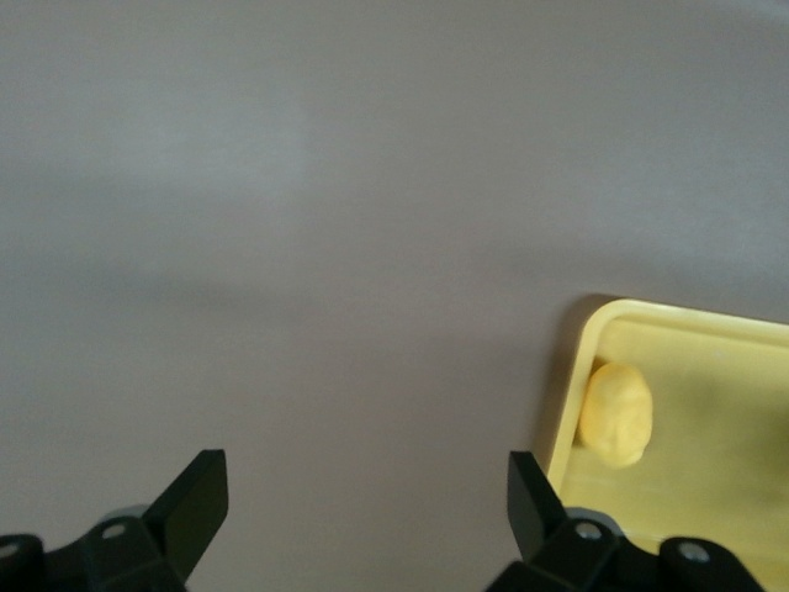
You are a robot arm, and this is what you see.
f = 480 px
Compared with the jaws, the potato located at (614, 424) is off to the right.
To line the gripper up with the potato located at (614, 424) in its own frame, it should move 8 inches to the right and 3 inches down.
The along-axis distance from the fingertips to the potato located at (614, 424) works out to 10 inches.
